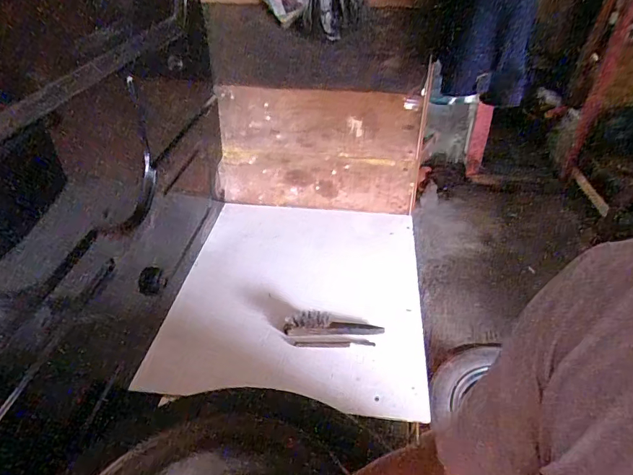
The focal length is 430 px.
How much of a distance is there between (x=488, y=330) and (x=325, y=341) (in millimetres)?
1125

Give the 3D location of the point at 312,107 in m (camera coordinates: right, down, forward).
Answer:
(-0.011, -0.321, 1.063)

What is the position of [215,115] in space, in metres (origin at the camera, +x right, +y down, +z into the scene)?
(-0.261, -0.314, 1.108)

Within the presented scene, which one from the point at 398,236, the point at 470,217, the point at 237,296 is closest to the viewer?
the point at 237,296

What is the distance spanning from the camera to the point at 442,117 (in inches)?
84.58

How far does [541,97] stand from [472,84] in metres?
1.469

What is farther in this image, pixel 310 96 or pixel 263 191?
pixel 263 191

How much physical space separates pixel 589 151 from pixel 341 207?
125.8 centimetres

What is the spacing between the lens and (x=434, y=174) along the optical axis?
7.957 feet

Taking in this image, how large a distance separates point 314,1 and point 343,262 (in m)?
0.605

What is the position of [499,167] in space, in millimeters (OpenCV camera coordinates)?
(1063, -406, 2495)

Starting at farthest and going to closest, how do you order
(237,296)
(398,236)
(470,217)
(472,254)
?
1. (470,217)
2. (472,254)
3. (398,236)
4. (237,296)

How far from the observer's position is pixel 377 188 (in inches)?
46.81

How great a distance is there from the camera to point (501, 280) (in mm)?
1938

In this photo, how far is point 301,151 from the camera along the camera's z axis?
1155mm

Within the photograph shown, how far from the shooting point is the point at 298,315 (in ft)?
2.952

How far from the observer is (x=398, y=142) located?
1.099m

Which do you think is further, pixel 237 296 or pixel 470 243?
pixel 470 243

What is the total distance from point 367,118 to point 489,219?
1.511 m

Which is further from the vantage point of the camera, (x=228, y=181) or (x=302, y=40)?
(x=228, y=181)

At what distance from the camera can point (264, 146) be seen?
115.9cm

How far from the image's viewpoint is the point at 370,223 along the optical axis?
3.901 ft

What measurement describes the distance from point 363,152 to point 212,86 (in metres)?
0.412
